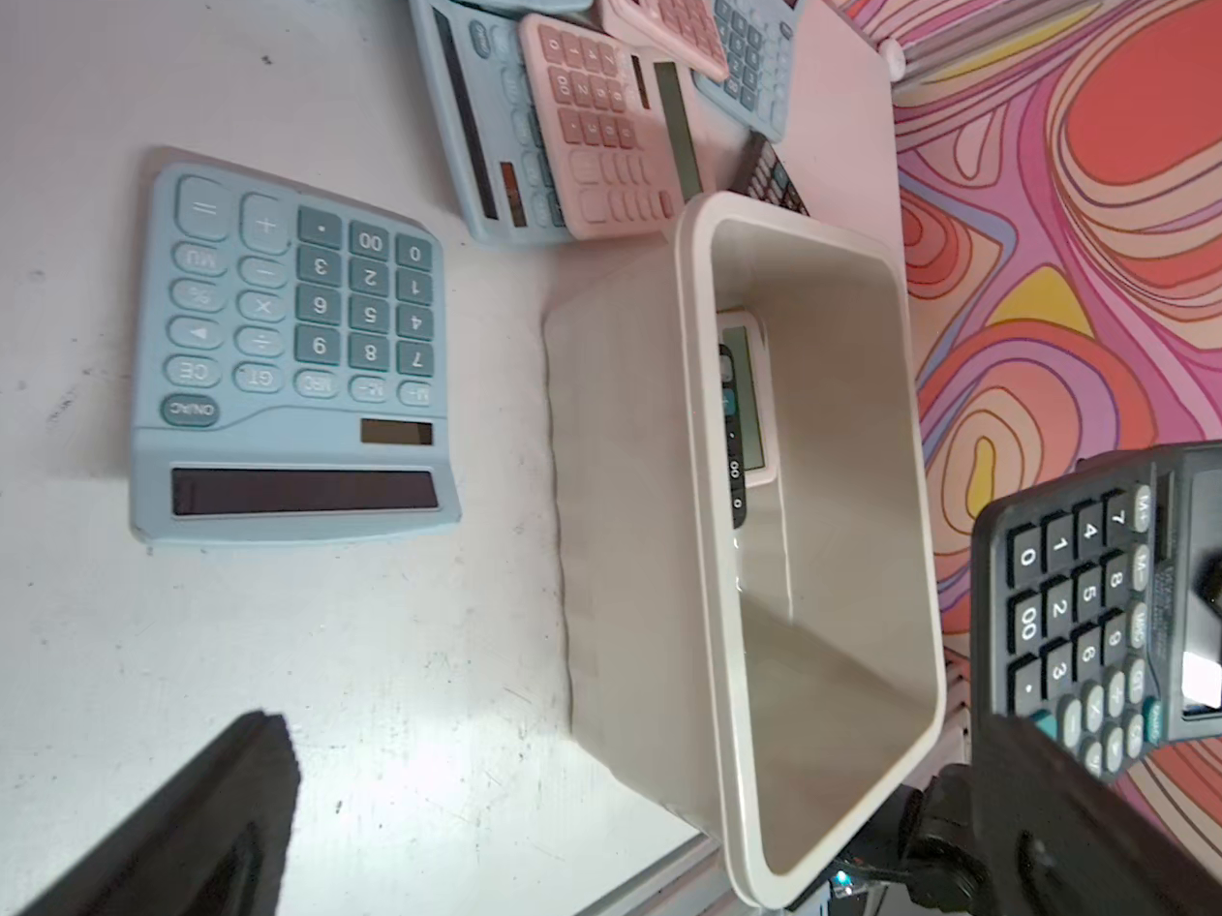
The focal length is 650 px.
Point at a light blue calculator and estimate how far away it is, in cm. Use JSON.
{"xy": [288, 417], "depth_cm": 26.3}
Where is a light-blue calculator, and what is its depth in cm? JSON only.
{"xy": [468, 46], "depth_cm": 33.9}
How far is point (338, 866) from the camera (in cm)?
28.1
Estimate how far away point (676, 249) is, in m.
0.28
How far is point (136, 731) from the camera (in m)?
0.24
